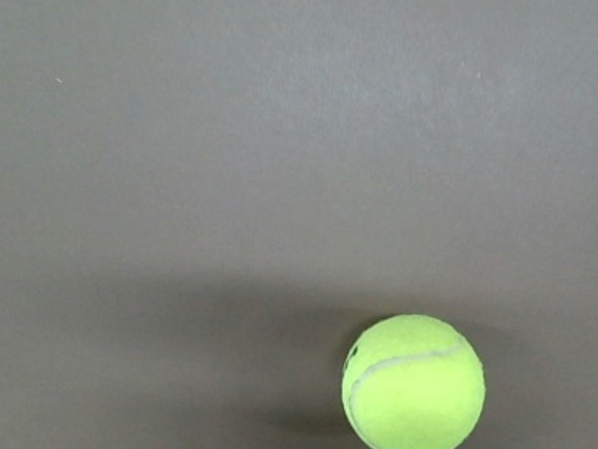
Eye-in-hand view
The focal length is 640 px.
[request] How far away from the viewer does the surface at (577, 353) sit? Use a full sentence.
[reply] The depth of the surface at (577, 353) is 12.1 inches.
[request] how much deeper in the frame is the surface at (371, 258) than the ball at (413, 387)
Use a full sentence.
[reply] The offset in depth of the surface at (371, 258) relative to the ball at (413, 387) is 2.3 inches.
[request] Compute the depth of the surface at (497, 192) in camera coordinates. Use a full sentence.
[reply] The surface at (497, 192) has a depth from the camera of 12.0 inches.
[request] What depth does the camera see the surface at (269, 369) at? Use a full sentence.
[reply] The surface at (269, 369) lies at roughly 12.7 inches from the camera.
[request] Can you tell how far the surface at (272, 212) is from the camera? Use a full sentence.
[reply] The camera is separated from the surface at (272, 212) by 12.4 inches.
